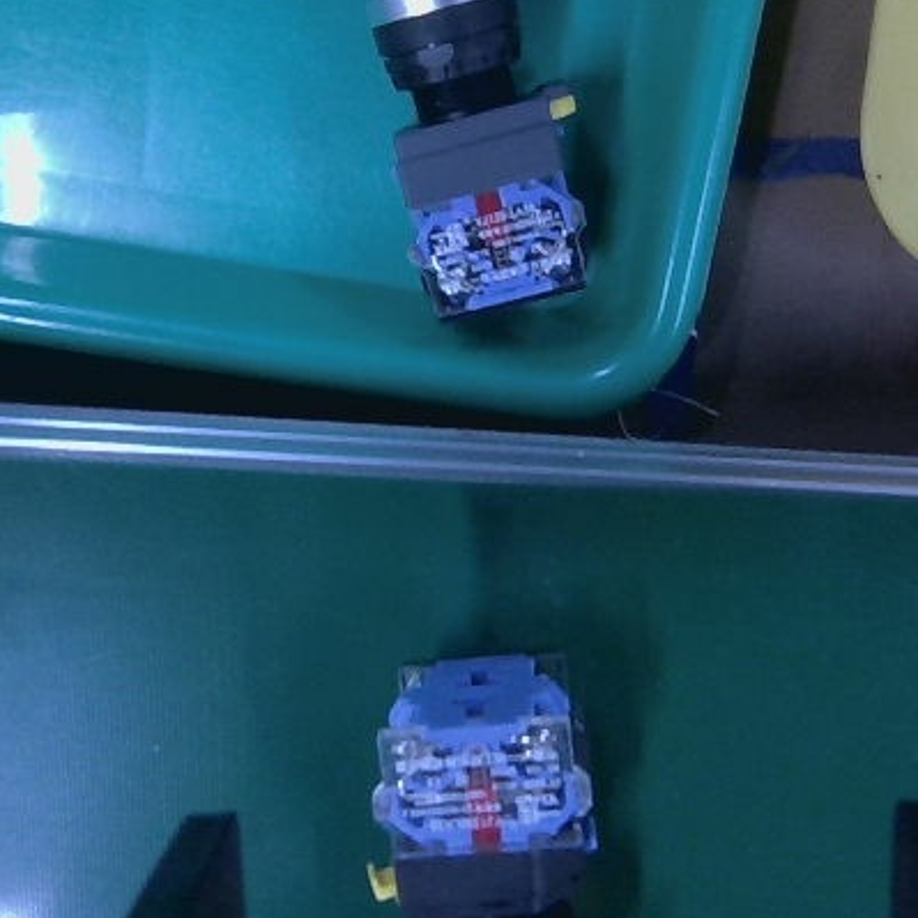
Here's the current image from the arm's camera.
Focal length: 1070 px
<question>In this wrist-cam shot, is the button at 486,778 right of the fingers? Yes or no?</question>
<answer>no</answer>
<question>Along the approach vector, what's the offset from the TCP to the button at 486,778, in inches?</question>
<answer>0.9 inches</answer>
